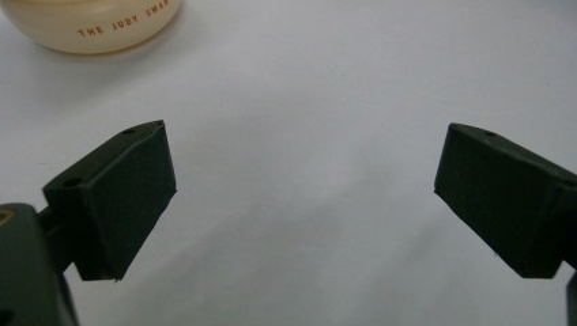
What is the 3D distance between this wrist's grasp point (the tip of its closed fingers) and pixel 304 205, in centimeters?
3.5

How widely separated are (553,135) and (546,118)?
1.1 centimetres

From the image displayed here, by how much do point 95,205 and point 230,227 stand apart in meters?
0.071

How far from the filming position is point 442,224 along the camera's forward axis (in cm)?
13.1

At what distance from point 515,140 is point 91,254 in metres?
0.188

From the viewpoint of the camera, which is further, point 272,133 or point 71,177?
point 272,133

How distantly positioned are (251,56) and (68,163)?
0.376 feet

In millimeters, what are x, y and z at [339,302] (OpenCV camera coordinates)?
(20, 54, 114)

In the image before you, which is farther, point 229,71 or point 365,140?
point 229,71

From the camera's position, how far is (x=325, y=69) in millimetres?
179

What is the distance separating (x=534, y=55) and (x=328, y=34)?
13.2 centimetres

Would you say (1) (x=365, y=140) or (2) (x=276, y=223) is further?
(1) (x=365, y=140)

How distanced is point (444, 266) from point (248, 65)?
0.483ft

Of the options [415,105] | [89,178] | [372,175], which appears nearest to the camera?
[89,178]

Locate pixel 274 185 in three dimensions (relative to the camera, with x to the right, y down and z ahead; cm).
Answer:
(-0.7, 1.0, 13.9)

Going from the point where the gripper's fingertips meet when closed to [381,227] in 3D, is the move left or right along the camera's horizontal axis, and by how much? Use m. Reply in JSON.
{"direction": "right", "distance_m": 0.036}

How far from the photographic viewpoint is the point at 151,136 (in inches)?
3.18

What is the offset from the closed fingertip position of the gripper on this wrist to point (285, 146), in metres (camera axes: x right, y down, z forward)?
(-0.006, -0.004, 0.042)

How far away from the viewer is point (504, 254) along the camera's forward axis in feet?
0.230

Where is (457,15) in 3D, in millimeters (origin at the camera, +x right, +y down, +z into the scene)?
(120, -105, 208)

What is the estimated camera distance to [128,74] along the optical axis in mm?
174

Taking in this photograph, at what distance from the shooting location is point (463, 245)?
0.126 meters

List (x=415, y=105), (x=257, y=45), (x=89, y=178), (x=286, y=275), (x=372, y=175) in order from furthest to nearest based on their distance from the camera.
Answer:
(x=257, y=45) → (x=415, y=105) → (x=372, y=175) → (x=286, y=275) → (x=89, y=178)

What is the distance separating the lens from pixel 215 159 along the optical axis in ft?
0.476

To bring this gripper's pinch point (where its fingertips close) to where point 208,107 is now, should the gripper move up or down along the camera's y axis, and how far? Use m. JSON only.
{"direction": "up", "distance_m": 0.026}

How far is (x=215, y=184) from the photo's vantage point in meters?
0.138

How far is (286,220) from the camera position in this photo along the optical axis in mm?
130
